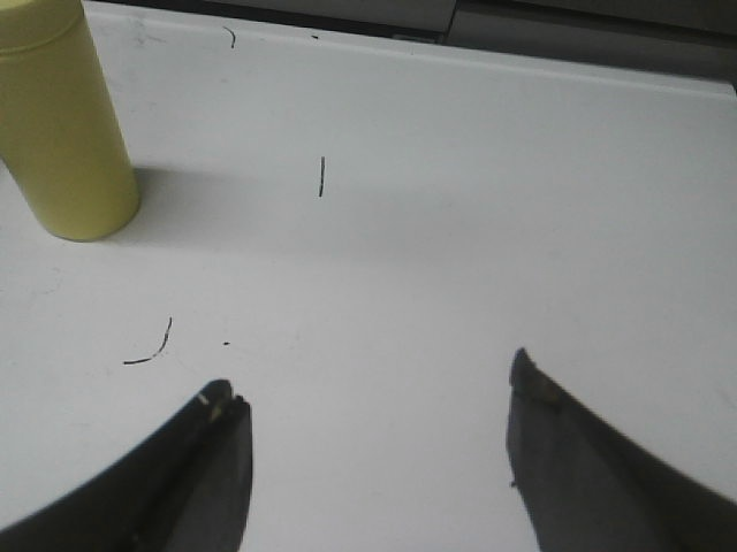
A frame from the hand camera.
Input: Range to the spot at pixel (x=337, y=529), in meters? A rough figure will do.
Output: Roughly 0.30 m from the viewpoint.
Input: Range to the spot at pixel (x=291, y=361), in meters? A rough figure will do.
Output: Roughly 0.34 m from the viewpoint.
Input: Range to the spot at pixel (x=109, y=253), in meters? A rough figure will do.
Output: Roughly 0.36 m from the viewpoint.
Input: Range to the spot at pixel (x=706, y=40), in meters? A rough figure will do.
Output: Roughly 0.52 m from the viewpoint.
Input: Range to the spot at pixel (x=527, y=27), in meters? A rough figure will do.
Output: Roughly 0.51 m from the viewpoint.
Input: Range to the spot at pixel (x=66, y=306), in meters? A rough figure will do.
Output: Roughly 0.34 m from the viewpoint.
